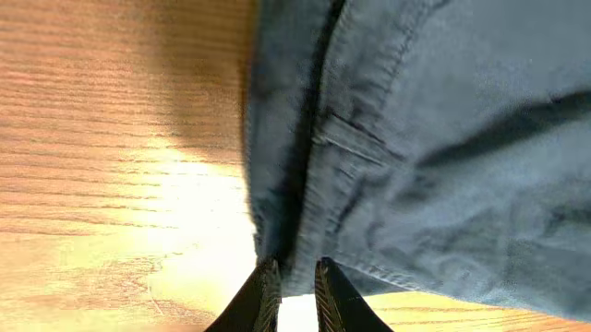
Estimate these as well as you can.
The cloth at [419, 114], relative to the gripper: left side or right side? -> Right for the cloth at [419, 114].
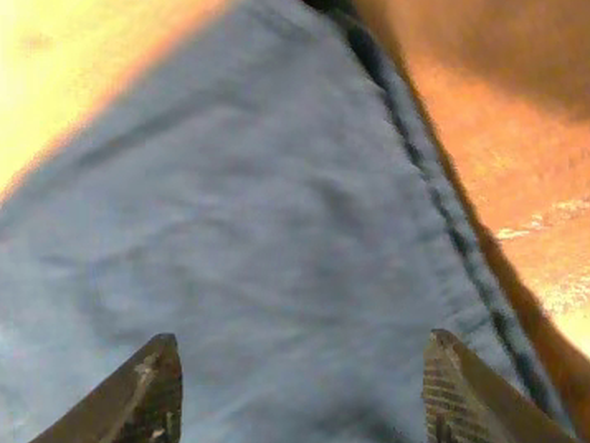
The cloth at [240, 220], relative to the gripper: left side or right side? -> Left for the cloth at [240, 220].
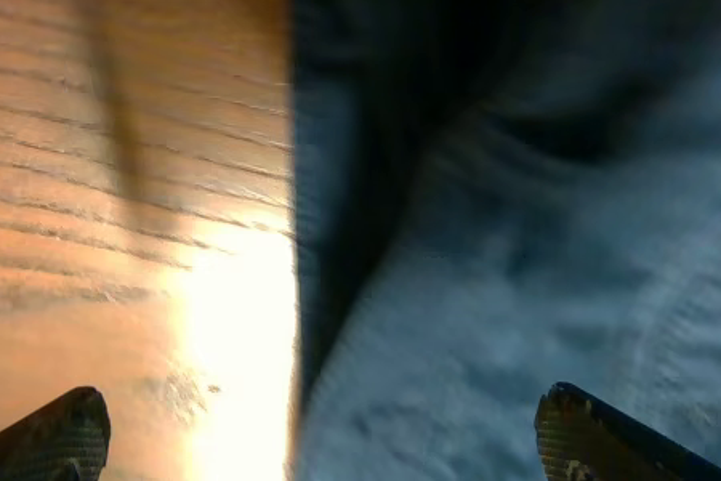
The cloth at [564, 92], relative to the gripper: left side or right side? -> Right for the cloth at [564, 92].
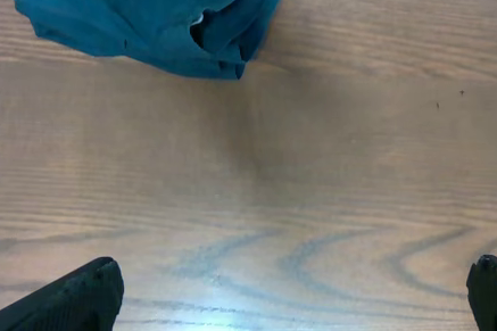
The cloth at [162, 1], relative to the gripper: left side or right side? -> Left for the cloth at [162, 1].
